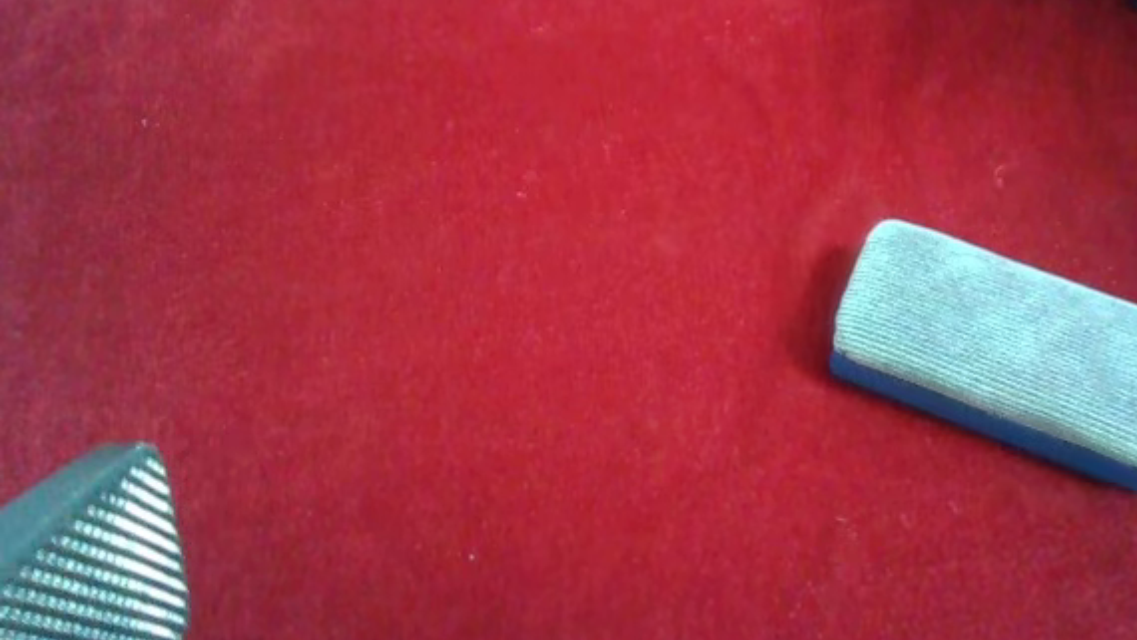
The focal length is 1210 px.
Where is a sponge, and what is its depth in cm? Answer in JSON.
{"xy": [1020, 345], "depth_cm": 38.8}
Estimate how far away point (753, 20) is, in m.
0.499
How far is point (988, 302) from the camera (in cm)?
39.6
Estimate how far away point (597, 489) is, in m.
0.384
